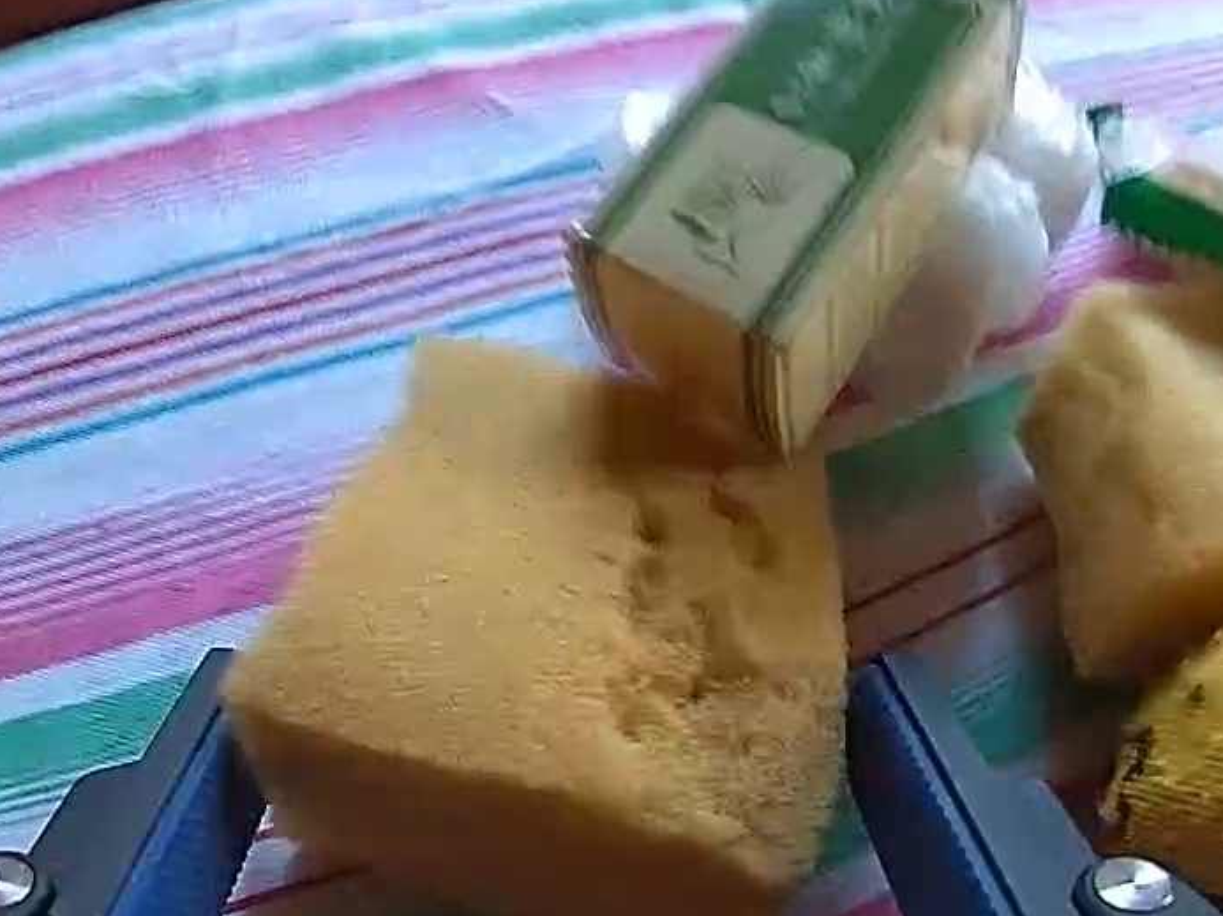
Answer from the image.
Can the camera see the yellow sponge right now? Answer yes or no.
Yes
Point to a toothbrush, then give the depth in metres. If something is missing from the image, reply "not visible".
not visible
